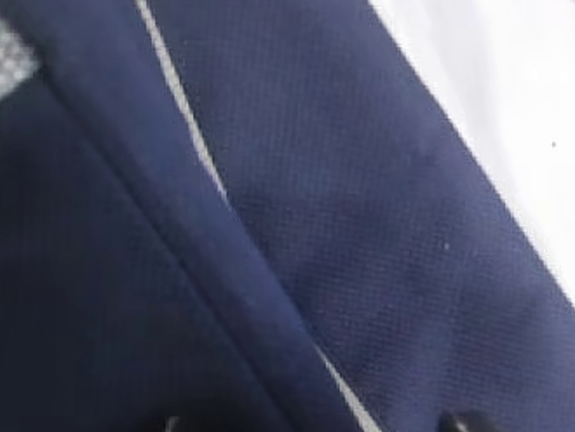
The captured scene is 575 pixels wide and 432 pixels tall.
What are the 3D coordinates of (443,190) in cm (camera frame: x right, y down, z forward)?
(3.0, -0.5, 16.4)

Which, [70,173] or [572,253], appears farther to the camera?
[572,253]

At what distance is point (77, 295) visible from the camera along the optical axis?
106 millimetres

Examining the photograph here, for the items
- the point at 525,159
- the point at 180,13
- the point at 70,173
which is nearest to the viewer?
the point at 70,173

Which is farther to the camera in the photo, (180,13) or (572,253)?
(572,253)

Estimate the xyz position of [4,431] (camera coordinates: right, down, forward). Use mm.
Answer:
(-36, 28, 110)

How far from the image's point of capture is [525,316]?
0.559 feet

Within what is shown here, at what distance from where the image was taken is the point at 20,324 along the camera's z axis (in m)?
0.107

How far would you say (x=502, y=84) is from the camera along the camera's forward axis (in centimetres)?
56.6

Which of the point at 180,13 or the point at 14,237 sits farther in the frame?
the point at 180,13

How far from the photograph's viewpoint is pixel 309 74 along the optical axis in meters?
0.156

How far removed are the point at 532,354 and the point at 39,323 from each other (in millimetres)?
103

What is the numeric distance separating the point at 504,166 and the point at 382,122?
0.391 metres

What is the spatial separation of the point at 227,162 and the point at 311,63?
0.024 meters

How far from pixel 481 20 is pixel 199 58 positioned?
45.3 cm

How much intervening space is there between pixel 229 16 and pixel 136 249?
0.063m

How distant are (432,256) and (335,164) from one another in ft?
0.086

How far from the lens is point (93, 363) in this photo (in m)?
0.109

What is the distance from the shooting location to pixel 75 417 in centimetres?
11.0

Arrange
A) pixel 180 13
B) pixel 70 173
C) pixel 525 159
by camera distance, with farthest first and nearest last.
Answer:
pixel 525 159 > pixel 180 13 > pixel 70 173

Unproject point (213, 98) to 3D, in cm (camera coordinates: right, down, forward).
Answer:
(-1.3, -2.1, 15.3)

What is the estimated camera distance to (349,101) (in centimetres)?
15.9

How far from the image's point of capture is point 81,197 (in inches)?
4.04
